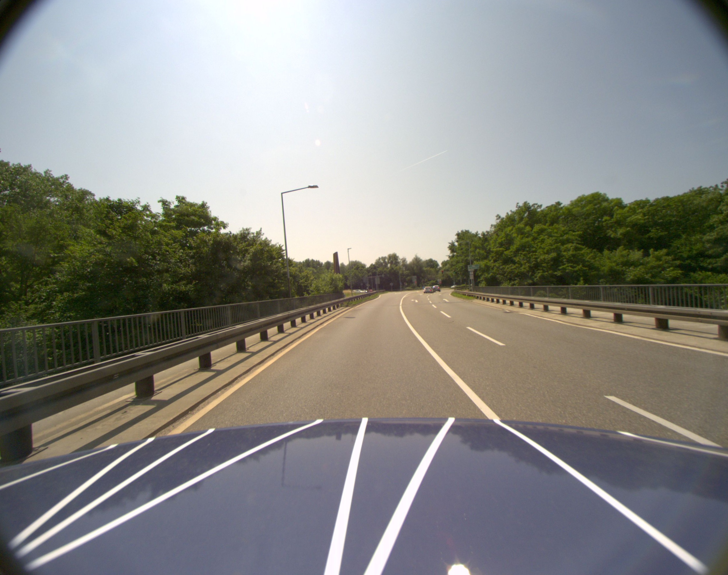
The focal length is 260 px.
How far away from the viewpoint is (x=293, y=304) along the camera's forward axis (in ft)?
57.8

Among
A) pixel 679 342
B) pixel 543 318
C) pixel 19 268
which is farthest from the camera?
pixel 19 268

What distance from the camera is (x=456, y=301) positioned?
2308cm

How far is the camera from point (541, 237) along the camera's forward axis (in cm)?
3575

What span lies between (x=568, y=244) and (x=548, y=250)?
2.88 meters

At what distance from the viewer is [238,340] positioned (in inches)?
225

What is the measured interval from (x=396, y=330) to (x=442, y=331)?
1540 millimetres

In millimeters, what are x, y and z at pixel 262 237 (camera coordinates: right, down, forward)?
(-8381, -4326, 20850)

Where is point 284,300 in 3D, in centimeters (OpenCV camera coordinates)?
(-584, 70, 1840)

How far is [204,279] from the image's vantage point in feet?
48.4

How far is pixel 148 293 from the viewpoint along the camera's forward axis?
12.9 m

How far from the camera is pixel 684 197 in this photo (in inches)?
1685

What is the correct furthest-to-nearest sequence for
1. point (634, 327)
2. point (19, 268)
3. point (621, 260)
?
1. point (621, 260)
2. point (19, 268)
3. point (634, 327)

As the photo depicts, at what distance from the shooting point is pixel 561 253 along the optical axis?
101ft

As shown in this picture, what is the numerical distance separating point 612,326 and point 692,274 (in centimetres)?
4993

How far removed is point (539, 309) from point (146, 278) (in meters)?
23.0

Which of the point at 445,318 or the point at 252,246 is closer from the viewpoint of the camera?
the point at 445,318

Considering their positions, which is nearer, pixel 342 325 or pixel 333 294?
pixel 342 325

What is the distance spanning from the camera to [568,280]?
28.5m

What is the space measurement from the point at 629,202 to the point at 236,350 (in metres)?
71.5

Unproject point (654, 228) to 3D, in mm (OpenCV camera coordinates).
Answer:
(50328, -10672, 44504)

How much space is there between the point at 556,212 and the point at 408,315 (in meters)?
50.4

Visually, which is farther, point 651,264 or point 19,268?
point 651,264
